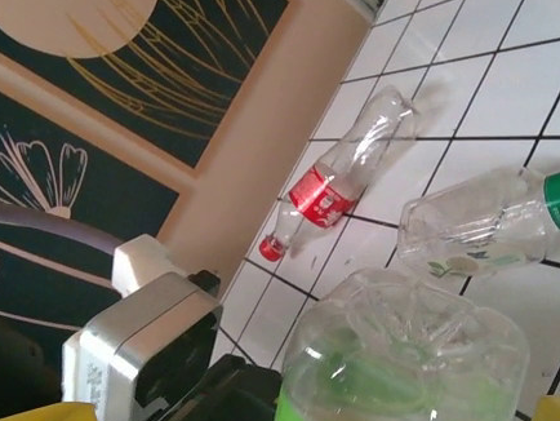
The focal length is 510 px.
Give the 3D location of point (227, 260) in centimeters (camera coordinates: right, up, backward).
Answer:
(-8.3, -8.0, -81.3)

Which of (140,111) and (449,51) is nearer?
(449,51)

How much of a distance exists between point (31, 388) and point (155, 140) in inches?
22.77

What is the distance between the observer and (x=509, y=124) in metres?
0.439

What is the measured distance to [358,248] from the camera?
0.531m

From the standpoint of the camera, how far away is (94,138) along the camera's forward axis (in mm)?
726

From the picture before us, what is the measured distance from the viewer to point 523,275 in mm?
350

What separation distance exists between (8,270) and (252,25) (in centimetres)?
50.0

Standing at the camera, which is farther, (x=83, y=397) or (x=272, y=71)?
(x=272, y=71)

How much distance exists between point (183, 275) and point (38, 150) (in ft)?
1.972

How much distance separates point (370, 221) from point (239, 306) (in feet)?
0.802

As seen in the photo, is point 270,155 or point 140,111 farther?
point 270,155

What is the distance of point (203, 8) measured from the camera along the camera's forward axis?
77.1cm

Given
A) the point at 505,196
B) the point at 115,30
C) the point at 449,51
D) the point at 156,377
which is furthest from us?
the point at 115,30

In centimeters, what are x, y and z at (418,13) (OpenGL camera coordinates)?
(18.5, 26.1, -68.2)

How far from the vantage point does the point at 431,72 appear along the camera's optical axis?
0.583 m

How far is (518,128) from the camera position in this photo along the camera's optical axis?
0.426 metres

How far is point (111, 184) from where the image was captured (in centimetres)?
74.1

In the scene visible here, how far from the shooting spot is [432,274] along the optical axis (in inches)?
15.09

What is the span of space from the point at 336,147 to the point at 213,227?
1.007ft

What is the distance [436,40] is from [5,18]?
1.768 feet

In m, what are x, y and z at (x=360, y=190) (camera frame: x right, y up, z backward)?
(0.090, 0.022, -0.567)

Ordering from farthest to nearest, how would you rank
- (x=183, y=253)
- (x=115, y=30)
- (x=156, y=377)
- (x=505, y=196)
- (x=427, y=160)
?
(x=183, y=253)
(x=115, y=30)
(x=427, y=160)
(x=505, y=196)
(x=156, y=377)
